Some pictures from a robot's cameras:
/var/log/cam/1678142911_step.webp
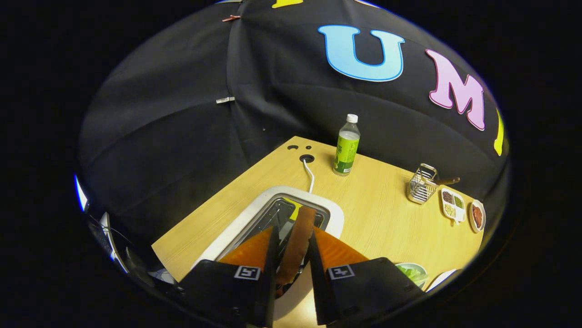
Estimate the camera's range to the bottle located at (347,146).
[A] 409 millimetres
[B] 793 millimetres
A

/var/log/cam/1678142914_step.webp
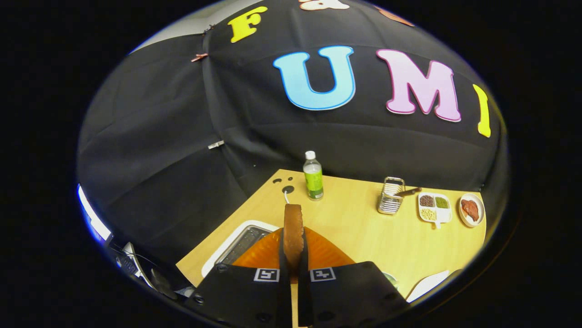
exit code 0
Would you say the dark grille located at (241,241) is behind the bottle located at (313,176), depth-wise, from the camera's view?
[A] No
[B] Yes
A

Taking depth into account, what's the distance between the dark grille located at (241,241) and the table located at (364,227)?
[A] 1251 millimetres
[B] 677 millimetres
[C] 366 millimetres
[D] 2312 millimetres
C

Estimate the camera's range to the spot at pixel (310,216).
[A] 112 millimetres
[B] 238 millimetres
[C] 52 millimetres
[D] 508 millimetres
D

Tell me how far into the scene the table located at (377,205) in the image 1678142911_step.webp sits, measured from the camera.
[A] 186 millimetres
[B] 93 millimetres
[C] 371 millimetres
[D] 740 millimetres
C

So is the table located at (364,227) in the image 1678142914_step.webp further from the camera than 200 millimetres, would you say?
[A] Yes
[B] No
A

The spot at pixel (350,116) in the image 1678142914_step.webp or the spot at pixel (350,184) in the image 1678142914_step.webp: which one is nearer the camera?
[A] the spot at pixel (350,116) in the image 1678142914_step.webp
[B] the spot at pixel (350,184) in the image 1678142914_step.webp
A

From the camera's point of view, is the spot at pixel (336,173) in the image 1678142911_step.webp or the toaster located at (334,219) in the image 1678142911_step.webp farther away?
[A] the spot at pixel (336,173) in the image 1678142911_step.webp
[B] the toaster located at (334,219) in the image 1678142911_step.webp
A

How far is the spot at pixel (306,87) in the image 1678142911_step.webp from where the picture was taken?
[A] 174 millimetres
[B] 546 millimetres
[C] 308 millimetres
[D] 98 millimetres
B

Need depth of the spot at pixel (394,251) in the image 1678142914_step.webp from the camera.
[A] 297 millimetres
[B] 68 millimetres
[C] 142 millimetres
A

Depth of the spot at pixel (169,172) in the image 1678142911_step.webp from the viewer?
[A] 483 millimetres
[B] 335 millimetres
A

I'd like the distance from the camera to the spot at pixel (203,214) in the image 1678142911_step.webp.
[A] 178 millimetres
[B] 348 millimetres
B

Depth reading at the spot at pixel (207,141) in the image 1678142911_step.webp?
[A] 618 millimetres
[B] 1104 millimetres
A

